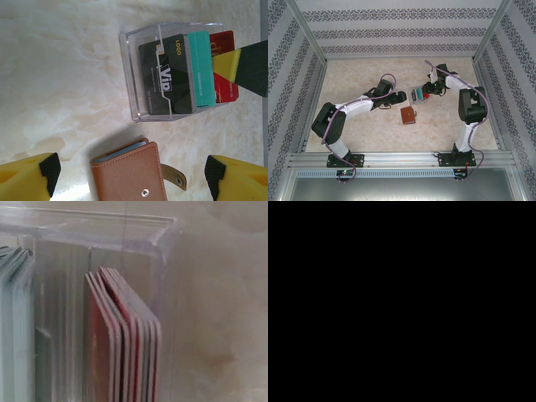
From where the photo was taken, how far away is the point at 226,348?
5.12 inches

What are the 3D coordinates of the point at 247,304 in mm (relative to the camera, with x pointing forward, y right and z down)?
(123, 38, 1)

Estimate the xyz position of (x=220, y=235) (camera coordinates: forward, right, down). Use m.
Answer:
(0.123, 0.029, -0.022)

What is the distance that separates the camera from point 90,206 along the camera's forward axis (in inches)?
5.68

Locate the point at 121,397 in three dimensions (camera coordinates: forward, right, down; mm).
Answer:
(104, -3, 26)

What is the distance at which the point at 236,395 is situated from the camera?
13.2cm

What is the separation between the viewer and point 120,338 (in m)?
0.10

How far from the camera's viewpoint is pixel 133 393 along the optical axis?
104 mm

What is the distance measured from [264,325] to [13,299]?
0.271 ft

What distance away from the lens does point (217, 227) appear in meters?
0.12

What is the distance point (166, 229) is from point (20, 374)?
0.233ft

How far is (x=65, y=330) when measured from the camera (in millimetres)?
156

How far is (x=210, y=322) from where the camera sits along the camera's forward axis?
0.13 metres

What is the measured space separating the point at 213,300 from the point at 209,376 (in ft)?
0.09

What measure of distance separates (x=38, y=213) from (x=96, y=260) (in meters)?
0.04

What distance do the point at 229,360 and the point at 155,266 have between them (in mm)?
42

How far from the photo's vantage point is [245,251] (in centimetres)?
12.0
